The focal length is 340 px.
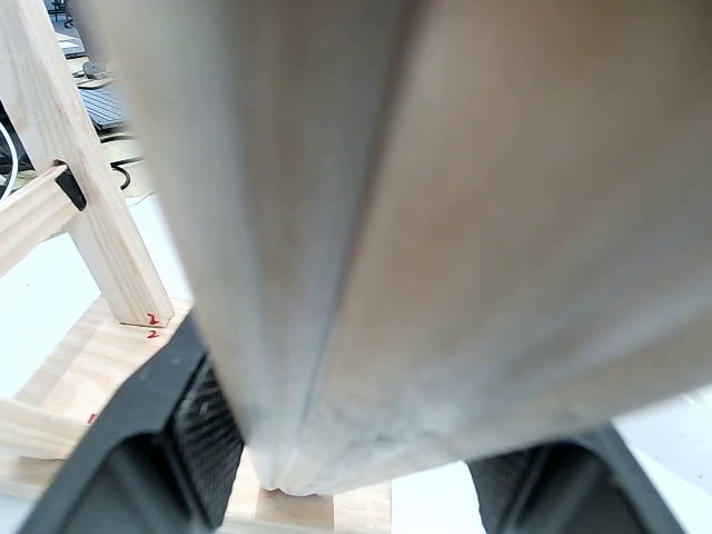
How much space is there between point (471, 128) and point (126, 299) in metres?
0.268

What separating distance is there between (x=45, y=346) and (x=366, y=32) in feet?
1.022

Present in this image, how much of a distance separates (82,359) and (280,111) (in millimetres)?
274

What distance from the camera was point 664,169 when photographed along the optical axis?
0.035 meters

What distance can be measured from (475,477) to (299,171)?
0.243ft

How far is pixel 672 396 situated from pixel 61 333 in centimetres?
33.0

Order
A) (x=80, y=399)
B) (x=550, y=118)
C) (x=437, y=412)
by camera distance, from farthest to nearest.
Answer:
(x=80, y=399), (x=437, y=412), (x=550, y=118)

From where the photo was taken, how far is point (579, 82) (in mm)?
34

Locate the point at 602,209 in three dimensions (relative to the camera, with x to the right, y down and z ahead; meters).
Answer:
(0.028, -0.007, 0.038)

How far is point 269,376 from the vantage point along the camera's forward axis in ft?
0.192

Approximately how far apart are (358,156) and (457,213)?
0.045ft

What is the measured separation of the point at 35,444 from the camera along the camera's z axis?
0.160 meters

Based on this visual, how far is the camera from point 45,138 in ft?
0.569

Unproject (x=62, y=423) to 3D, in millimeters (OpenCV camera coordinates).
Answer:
(-146, 74, 168)

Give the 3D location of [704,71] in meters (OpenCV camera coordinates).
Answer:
(0.035, -0.020, 0.032)

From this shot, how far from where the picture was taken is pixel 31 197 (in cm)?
15.9

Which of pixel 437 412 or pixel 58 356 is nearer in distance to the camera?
pixel 437 412

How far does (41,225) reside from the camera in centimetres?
16.4

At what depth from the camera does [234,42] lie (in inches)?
1.39

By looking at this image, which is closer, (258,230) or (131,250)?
(258,230)

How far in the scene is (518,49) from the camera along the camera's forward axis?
0.110 ft

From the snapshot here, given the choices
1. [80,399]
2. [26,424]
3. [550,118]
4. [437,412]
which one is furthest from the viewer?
[80,399]

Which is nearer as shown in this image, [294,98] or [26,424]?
[294,98]
